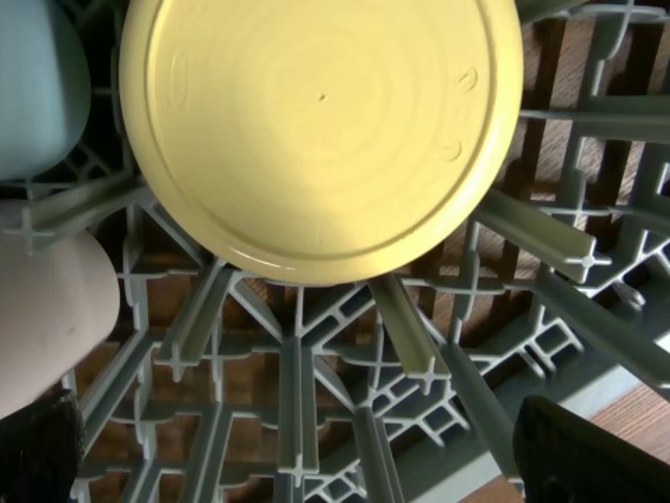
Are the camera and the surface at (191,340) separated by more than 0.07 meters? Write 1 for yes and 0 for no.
1
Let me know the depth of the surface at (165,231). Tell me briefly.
In camera coordinates, the surface at (165,231) has a depth of 0.196 meters.
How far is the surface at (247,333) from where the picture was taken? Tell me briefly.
From the lens, the surface at (247,333) is about 0.217 meters away.
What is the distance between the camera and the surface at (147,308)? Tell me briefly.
From the lens, the surface at (147,308) is about 0.209 meters away.
